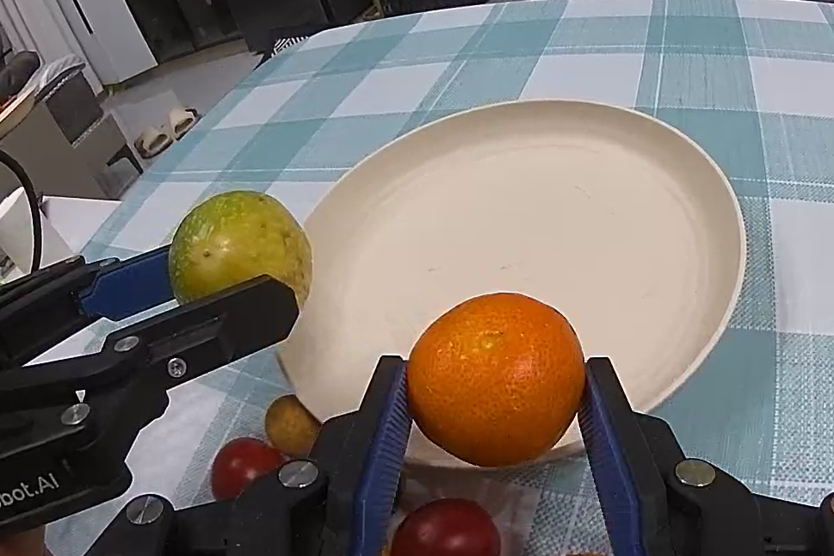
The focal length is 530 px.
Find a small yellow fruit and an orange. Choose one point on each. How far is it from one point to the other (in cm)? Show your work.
Small yellow fruit: pixel (293, 422), depth ≈ 17.3 cm
Orange: pixel (494, 379), depth ≈ 10.2 cm
Difference in the image plane ≈ 8.2 cm
Depth difference = 17.3 − 10.2 = 7.1 cm
Straight-line distance = √(difference in the image plane² + depth difference²) = √(8.2² + 7.1²) = 10.8 cm
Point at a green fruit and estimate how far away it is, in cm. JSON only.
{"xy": [241, 244], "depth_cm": 13.7}
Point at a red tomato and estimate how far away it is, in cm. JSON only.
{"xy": [447, 545], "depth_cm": 13.0}
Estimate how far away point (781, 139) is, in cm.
25.8
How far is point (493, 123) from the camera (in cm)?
28.6
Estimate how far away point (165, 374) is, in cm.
10.4
